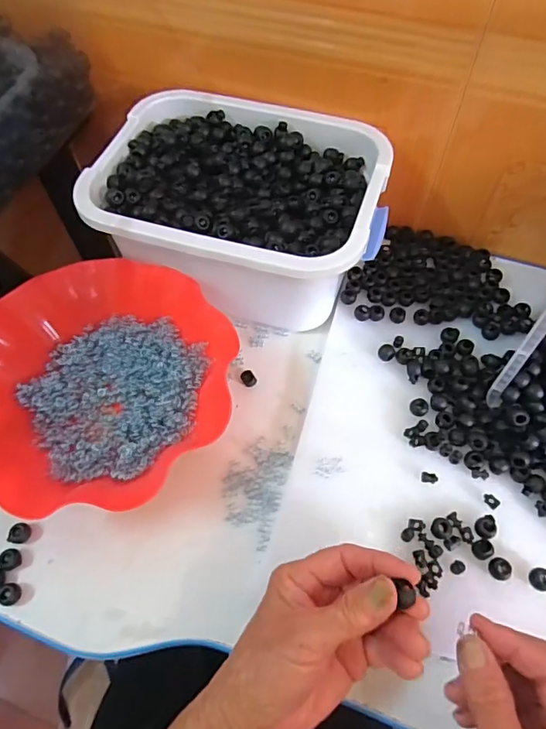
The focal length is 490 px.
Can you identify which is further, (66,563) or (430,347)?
(430,347)

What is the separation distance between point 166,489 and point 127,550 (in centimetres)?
5.5

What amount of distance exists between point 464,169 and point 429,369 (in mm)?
197

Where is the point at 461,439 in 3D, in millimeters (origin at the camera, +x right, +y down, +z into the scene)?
(157, 62, 406)

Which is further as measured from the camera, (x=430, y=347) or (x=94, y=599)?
(x=430, y=347)

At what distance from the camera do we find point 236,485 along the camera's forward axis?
40.4cm

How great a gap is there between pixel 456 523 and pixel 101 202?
0.402 metres

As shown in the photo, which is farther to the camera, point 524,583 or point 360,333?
point 360,333

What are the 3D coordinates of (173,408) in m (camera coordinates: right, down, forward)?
(-0.085, 0.037, 0.414)

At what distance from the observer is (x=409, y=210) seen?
1.727 feet

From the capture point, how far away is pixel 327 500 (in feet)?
1.279

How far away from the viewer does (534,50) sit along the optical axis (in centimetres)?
36.4

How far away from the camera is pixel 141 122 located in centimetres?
47.2

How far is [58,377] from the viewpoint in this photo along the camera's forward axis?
0.446m

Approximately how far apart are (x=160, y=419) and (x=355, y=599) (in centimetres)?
21.7

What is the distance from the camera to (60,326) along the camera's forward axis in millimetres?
452

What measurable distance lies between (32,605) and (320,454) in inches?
9.80

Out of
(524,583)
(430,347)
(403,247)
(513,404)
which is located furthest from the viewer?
(403,247)

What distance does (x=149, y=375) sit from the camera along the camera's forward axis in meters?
0.437

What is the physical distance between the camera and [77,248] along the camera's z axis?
2.033ft

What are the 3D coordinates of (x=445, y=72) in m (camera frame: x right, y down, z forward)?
(0.142, -0.242, 0.402)

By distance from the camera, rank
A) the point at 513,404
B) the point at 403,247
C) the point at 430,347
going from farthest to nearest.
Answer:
the point at 403,247, the point at 430,347, the point at 513,404

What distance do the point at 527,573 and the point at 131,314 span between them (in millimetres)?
395
